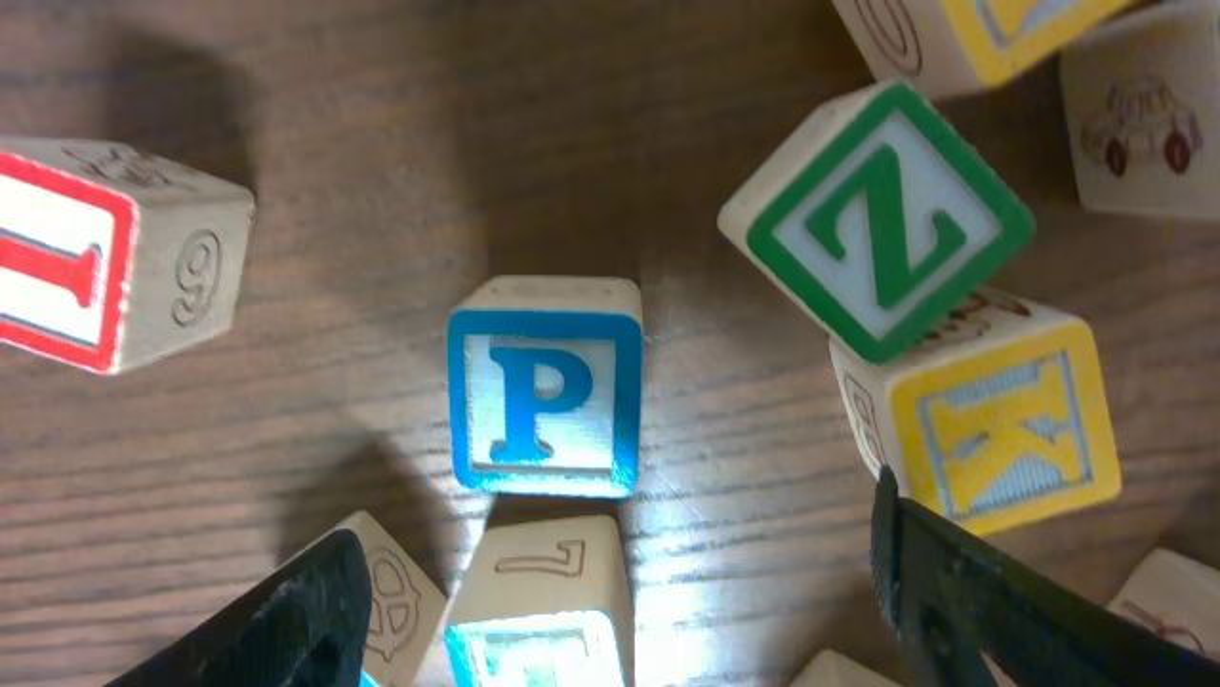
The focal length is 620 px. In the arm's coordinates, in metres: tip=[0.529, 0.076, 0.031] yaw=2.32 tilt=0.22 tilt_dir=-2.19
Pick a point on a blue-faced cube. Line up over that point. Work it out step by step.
Blue-faced cube: at (540, 630)
Where the gripper would land: (612, 471)
Offset right in the picture ≈ -0.011 m
Offset up in the picture ≈ -0.017 m
Picture right, in the arm's axes = (cos(yaw), sin(yaw)) = (cos(2.32), sin(2.32)) = (-0.681, 0.732)
Picture up, in the arm's axes = (-sin(yaw), cos(yaw)) = (-0.732, -0.681)
Move = offset right × picture right + offset up × picture up = -0.011 × (-0.681, 0.732) + (-0.017) × (-0.732, -0.681) = (0.020, 0.004) m
Goal = tip + move = (0.529, 0.076) + (0.020, 0.004) = (0.549, 0.080) m
Length of the move = √(0.020² + 0.004²) = 0.02040 m
Already lined up (within 0.02 m)? 0.02040 ≥ 0.02, so no
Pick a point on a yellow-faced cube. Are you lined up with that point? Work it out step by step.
Yellow-faced cube: at (980, 416)
Where the gripper would land: (612, 471)
Offset right in the picture ≈ 0.056 m
Offset up in the picture ≈ 0.023 m
Picture right, in the arm's axes = (cos(yaw), sin(yaw)) = (cos(2.32), sin(2.32)) = (-0.681, 0.732)
Picture up, in the arm's axes = (-sin(yaw), cos(yaw)) = (-0.732, -0.681)
Move = offset right × picture right + offset up × picture up = 0.056 × (-0.681, 0.732) + 0.023 × (-0.732, -0.681) = (-0.055, 0.025) m
Goal = tip + move = (0.529, 0.076) + (-0.055, 0.025) = (0.474, 0.101) m
Length of the move = √((-0.055)² + 0.025²) = 0.060 m
Lined up (within 0.02 m)? 0.060 ≥ 0.02, so no
